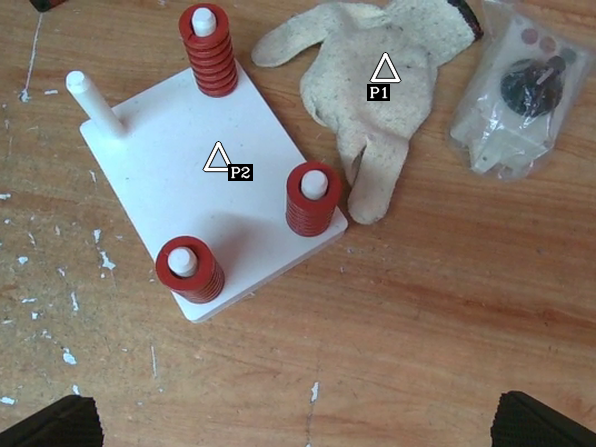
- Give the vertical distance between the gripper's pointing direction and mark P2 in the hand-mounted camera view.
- 0.7 centimeters up
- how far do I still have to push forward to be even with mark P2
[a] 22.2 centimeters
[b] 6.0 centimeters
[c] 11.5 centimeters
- a
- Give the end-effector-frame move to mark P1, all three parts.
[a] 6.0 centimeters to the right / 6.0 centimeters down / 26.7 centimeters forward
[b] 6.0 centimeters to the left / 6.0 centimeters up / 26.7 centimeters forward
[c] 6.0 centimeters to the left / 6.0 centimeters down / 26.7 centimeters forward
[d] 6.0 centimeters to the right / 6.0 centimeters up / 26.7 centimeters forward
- d
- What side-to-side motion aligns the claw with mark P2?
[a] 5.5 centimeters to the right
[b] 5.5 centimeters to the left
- b
